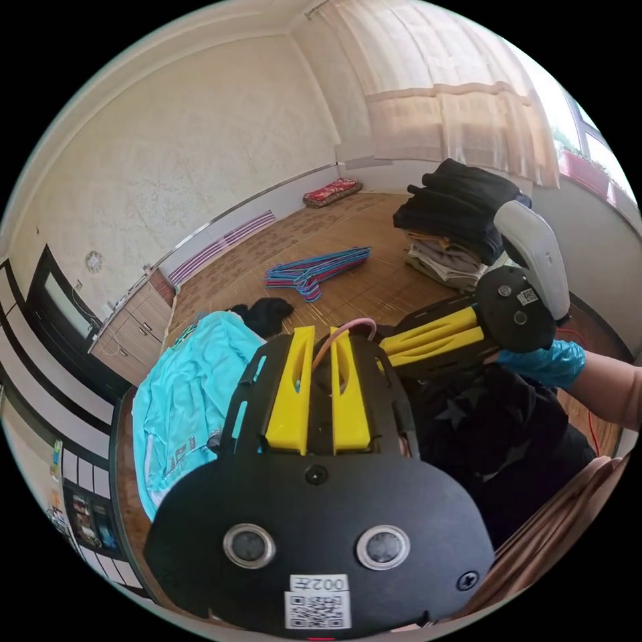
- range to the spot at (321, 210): 170 cm
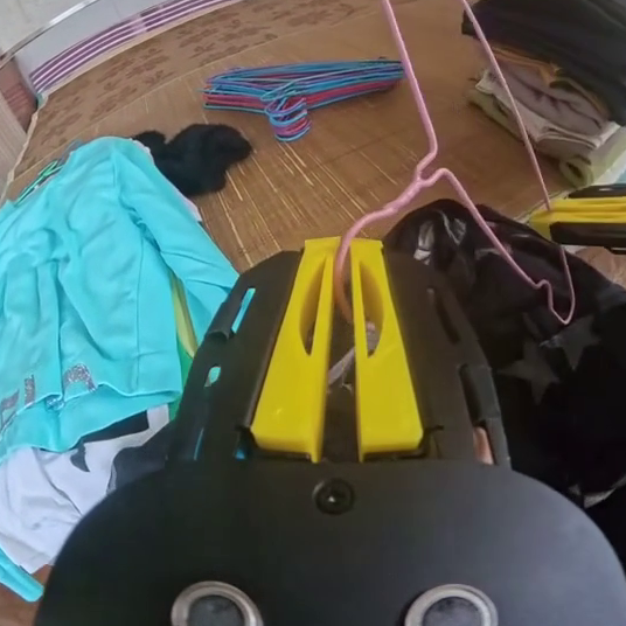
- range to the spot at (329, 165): 55 cm
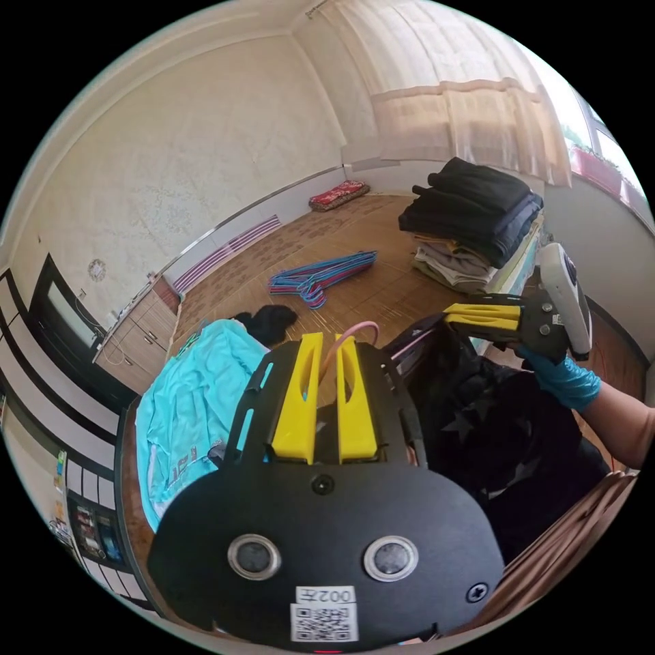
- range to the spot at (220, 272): 171 cm
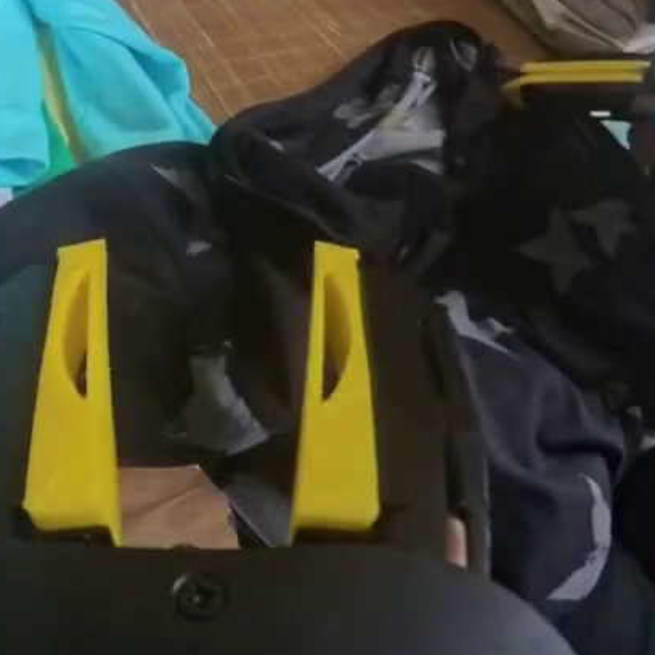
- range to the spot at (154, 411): 18 cm
